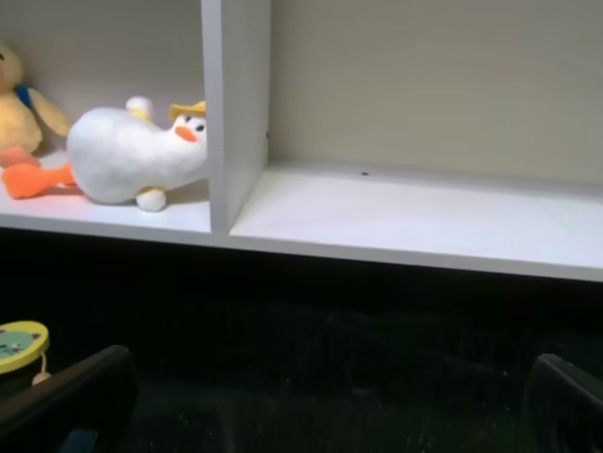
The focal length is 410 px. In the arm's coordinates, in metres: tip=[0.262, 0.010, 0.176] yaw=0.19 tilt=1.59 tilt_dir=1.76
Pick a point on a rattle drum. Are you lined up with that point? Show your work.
Rattle drum: at (1, 349)
Where the gripper would land if it went straight down: below the picture
Gap right in the picture ≈ -0.232 m
Gap up in the picture ≈ 0.145 m
Picture right, in the arm's axes = (cos(yaw), sin(yaw)) = (cos(0.19), sin(0.19)) = (0.982, 0.189)
Picture up, in the arm's axes = (-sin(yaw), cos(yaw)) = (-0.189, 0.982)
Move = gap right × picture right + gap up × picture up = -0.232 × (0.982, 0.189) + 0.145 × (-0.189, 0.982) = (-0.255, 0.099) m
New position = tip + move = (0.262, 0.010) + (-0.255, 0.099) = (0.007, 0.109) m
Distance to move = √((-0.255)² + 0.099²) = 0.274 m
Lined up (within 0.02 m)? 0.274 ≥ 0.02, so no
